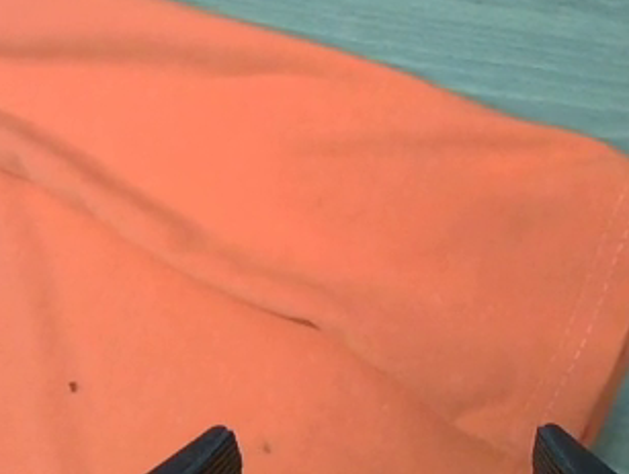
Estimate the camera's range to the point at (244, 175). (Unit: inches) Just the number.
10.9

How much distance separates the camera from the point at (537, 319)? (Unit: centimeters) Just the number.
21.6

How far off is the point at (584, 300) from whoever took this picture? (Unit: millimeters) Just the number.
210

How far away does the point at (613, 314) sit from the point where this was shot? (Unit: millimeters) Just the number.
204

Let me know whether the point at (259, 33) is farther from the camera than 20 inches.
No

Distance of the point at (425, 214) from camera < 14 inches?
Yes

